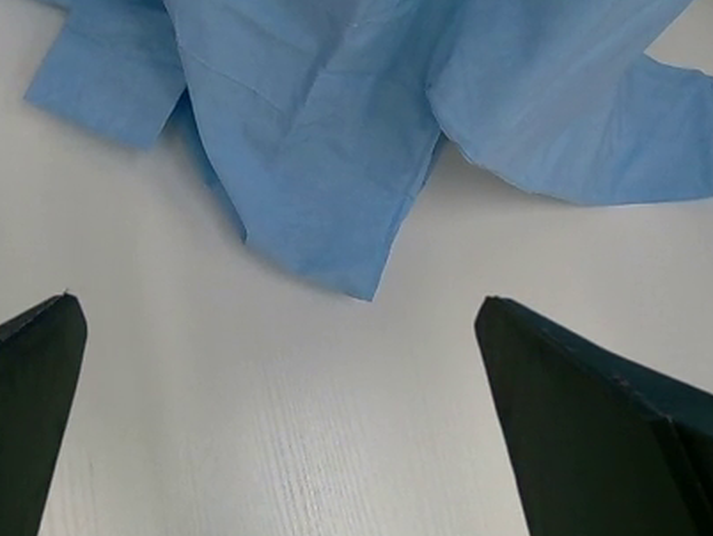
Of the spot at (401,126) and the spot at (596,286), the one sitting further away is the spot at (596,286).
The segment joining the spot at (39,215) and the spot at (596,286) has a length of 399 millimeters.
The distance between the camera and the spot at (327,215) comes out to 437 millimeters.
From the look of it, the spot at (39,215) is 435 millimeters from the camera.
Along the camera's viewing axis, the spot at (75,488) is 408 millimeters out.
